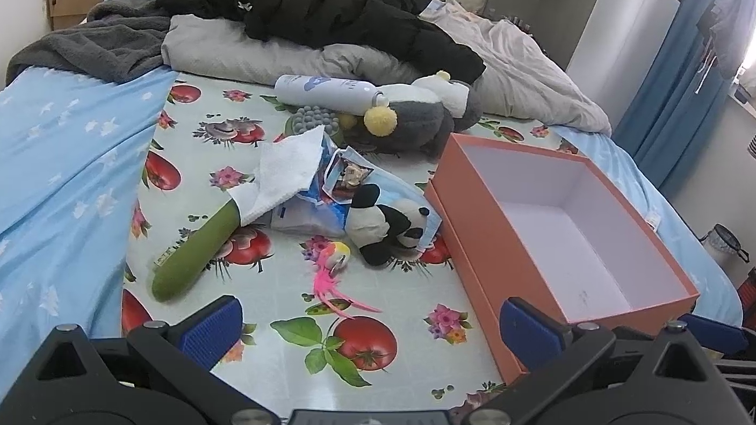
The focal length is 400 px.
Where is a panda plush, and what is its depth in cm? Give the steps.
Pixel: (380, 229)
Edges: (347, 213), (418, 244)
Apparent size = √((418 - 347)² + (244 - 213)²) = 77 px
Real size ≈ 10.4 cm
Distance from the camera = focal length · real size / apparent size = 400 · 10.4 / 77 = 54.0 cm
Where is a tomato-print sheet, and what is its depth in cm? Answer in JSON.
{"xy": [422, 353], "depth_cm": 42.4}
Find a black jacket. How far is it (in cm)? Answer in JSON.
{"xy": [347, 4], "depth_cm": 86.0}
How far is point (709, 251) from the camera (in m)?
1.70
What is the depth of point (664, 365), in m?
0.07
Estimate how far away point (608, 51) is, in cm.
195.9
